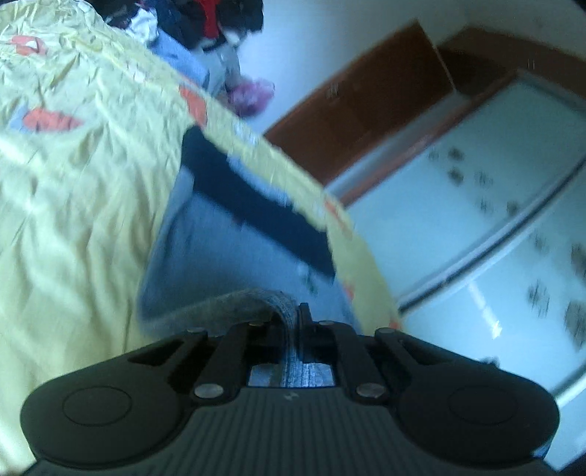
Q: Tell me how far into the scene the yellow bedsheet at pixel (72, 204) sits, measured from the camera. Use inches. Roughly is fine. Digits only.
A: 7
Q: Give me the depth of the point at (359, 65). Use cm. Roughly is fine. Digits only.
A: 208
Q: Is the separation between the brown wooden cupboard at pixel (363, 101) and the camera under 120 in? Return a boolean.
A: true
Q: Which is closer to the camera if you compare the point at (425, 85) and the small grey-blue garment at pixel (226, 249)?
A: small grey-blue garment at pixel (226, 249)
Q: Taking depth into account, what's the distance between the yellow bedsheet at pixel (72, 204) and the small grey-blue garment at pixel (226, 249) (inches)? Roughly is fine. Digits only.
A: 8
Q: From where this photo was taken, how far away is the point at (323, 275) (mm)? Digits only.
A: 538
